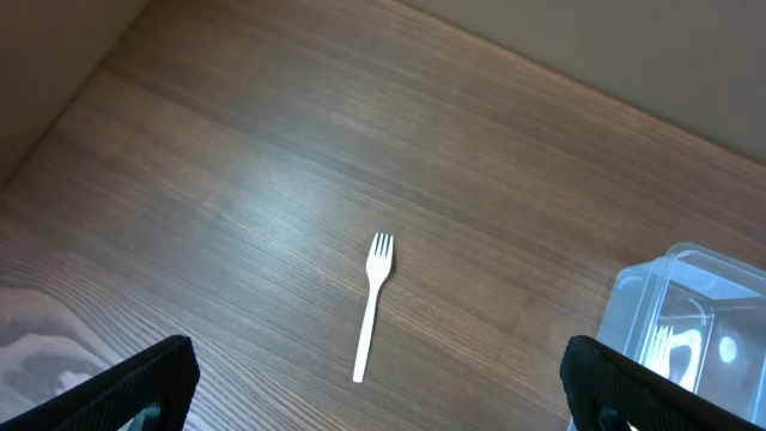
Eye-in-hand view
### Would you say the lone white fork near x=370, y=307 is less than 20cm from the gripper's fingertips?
No

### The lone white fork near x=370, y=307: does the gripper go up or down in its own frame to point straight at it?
Down

